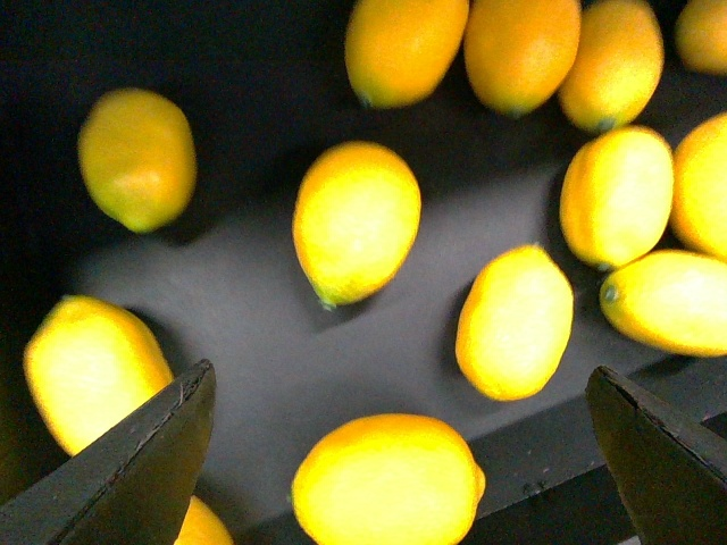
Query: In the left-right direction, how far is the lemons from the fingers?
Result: left by 1.2 cm
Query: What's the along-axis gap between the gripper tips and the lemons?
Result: 11.4 cm
